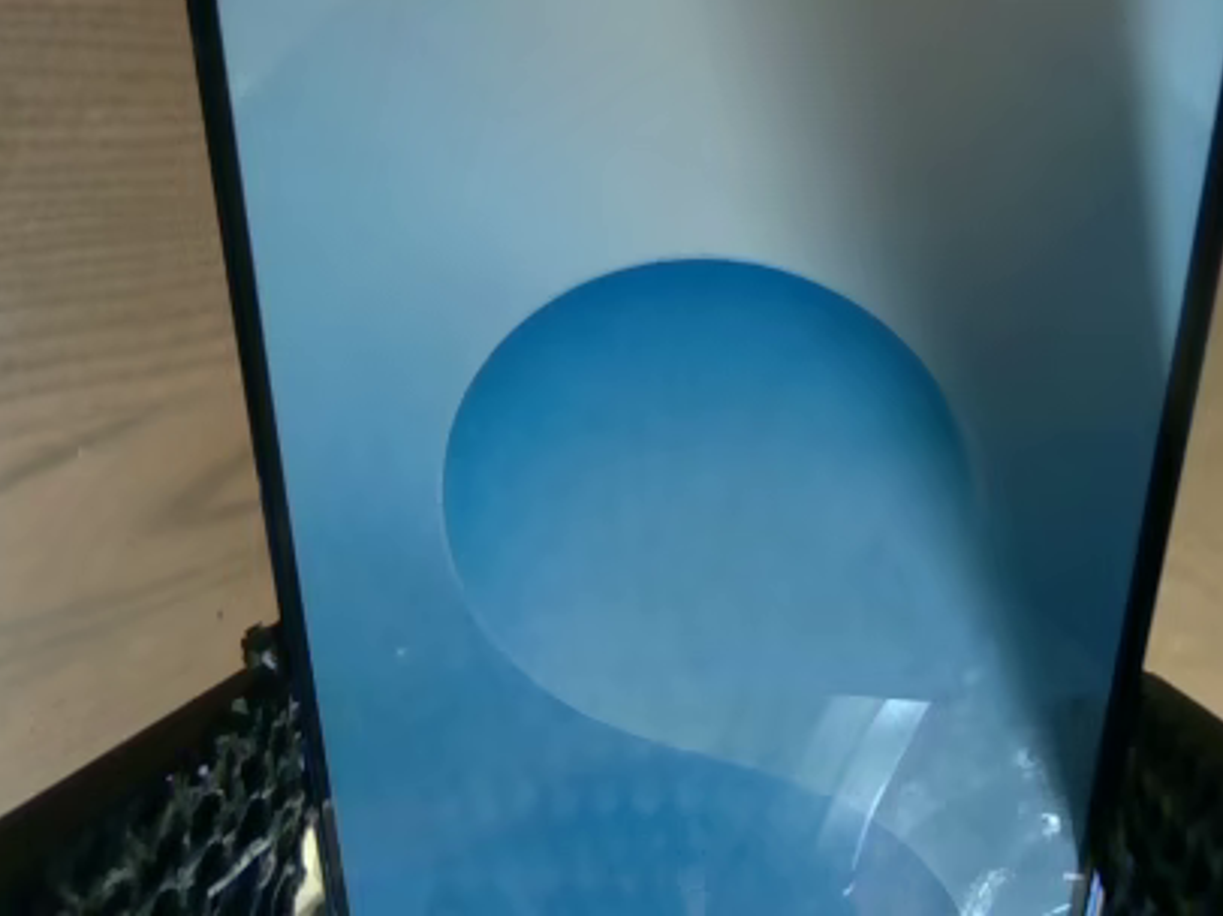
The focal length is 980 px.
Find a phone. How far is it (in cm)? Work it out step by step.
Position in the image: (727, 143)
Endpoints: (244, 379), (1193, 387)
Size in pixels = sqrt((1193 - 244)^2 + (387 - 379)^2) = 949 px
True size: about 7.0 cm
Depth = focal length * true size / size in pixels = 980 * 7.0 / 949 = 7.2 cm
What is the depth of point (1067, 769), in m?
0.081
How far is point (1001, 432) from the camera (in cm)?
7.3
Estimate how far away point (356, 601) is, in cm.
7.8
